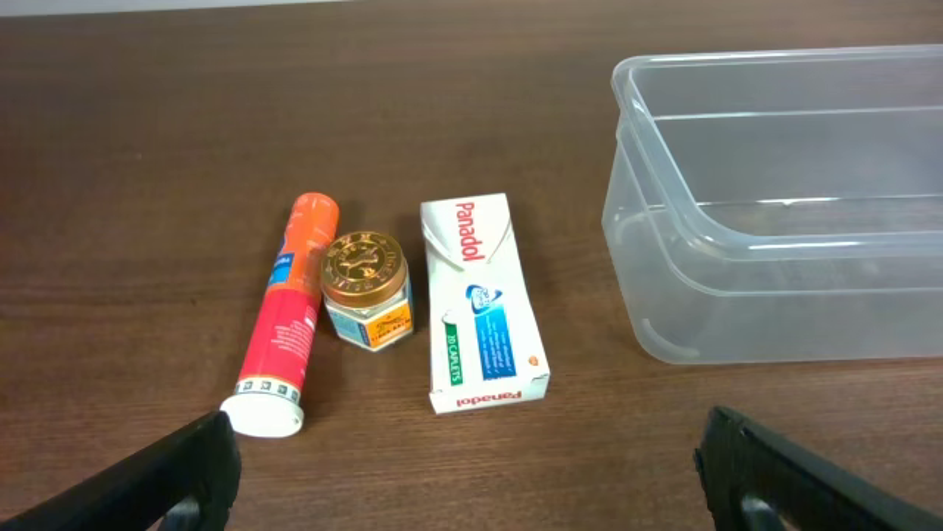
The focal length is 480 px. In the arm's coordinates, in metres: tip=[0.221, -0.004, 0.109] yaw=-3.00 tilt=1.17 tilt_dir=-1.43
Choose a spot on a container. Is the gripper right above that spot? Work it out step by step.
Container: pixel (774, 213)
Where the gripper would land: below the image
Offset right in the image ~ 0.195 m
Offset up in the image ~ 0.192 m
Image right, in the arm's axes = (cos(yaw), sin(yaw)) = (cos(-3.00), sin(-3.00)) = (-0.990, -0.141)
Image up, in the arm's axes = (-sin(yaw), cos(yaw)) = (0.141, -0.990)
Move = offset right * image right + offset up * image up = 0.195 * (-0.990, -0.141) + 0.192 * (0.141, -0.990) = (-0.166, -0.218) m
Goal = tip + move = (0.221, -0.004) + (-0.166, -0.218) = (0.055, -0.222) m
Distance to move = sqrt((-0.166)**2 + (-0.218)**2) = 0.274 m
Lined up (within 0.02 m)? 0.274 >= 0.02, so no
